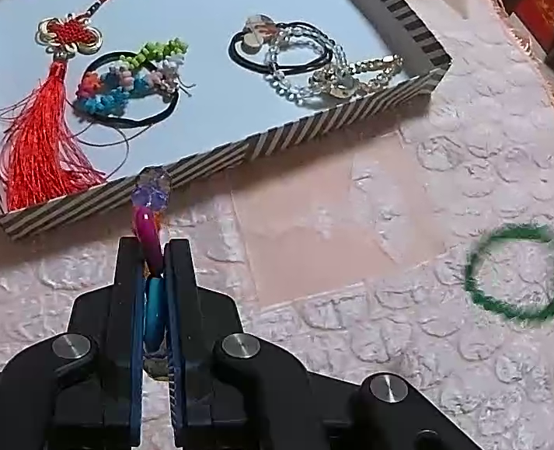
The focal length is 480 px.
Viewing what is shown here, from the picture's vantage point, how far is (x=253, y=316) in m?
0.266

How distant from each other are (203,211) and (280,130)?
6.6 centimetres

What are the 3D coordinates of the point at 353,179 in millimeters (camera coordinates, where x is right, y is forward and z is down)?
(51, 317, -29)

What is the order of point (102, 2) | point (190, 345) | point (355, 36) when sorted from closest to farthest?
point (190, 345) < point (102, 2) < point (355, 36)

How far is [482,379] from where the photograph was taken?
28.3 centimetres

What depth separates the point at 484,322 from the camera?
299 millimetres

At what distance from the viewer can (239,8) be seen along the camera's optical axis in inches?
13.97

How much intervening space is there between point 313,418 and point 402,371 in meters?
0.222

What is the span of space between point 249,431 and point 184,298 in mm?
33

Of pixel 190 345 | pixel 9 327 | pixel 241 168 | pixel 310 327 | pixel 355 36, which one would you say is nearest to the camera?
pixel 190 345

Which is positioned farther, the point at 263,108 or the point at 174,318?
the point at 263,108

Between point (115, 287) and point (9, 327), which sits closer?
point (115, 287)

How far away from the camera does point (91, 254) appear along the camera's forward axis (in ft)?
0.843

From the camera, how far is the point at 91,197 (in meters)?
0.239

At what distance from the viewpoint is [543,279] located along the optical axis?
32.3 cm

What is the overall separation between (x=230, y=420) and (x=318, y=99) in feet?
0.946

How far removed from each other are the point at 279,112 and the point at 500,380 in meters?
0.241

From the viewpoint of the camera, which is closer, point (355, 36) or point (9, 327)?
point (9, 327)

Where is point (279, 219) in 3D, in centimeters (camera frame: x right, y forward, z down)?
(0.1, 29.3, -0.3)

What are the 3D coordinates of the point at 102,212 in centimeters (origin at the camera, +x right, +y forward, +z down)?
(-10.0, 26.4, -0.6)

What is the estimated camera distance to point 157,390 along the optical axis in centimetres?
23.9

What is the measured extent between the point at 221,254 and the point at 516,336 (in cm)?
21.4

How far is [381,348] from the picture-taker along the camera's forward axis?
0.909 feet
